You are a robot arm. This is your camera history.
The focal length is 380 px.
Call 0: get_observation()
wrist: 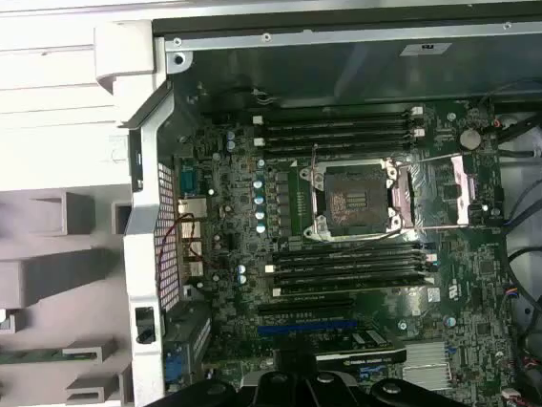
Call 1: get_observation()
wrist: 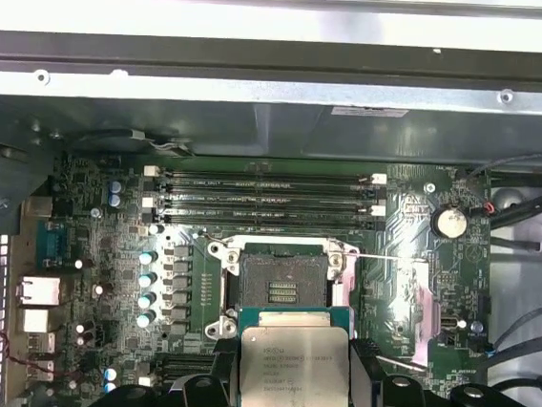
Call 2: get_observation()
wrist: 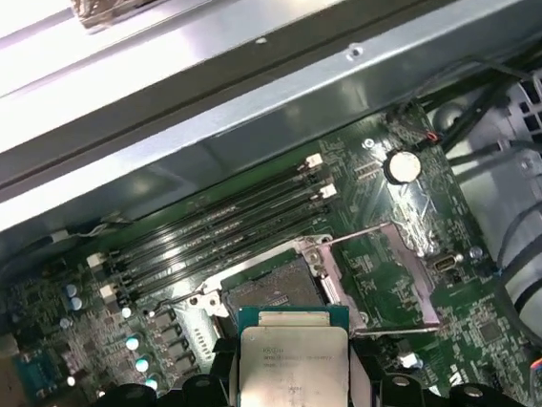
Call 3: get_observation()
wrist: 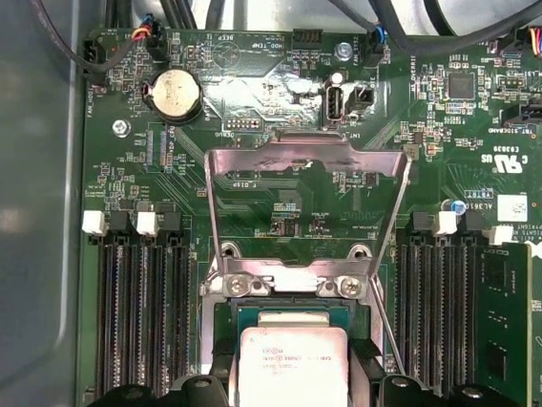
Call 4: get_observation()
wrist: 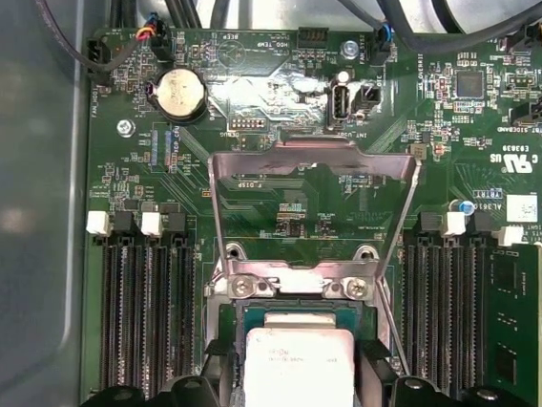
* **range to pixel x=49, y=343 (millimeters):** 141
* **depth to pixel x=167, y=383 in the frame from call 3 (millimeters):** 157
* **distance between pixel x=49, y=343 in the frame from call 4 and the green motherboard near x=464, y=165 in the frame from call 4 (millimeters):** 182
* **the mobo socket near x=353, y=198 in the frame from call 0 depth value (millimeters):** 358
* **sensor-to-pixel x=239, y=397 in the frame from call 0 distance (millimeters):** 109
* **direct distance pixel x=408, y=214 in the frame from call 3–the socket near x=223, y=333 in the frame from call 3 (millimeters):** 94
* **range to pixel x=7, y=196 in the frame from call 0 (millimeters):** 366
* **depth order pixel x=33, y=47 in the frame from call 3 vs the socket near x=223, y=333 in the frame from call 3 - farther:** socket near x=223, y=333 in the frame from call 3
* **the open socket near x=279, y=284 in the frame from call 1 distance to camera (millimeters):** 255
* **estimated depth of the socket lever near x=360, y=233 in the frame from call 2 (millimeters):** 250
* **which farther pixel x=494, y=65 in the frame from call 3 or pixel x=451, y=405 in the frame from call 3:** pixel x=494, y=65 in the frame from call 3
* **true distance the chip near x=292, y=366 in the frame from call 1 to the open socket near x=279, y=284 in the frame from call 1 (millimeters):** 111
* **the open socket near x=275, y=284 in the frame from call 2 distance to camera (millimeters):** 246
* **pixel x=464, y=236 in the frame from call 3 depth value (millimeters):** 152
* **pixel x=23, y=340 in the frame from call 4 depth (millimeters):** 127
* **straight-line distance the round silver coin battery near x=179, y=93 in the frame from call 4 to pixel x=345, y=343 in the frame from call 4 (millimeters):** 120
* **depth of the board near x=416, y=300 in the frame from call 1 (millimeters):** 258
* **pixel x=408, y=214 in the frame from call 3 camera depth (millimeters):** 163
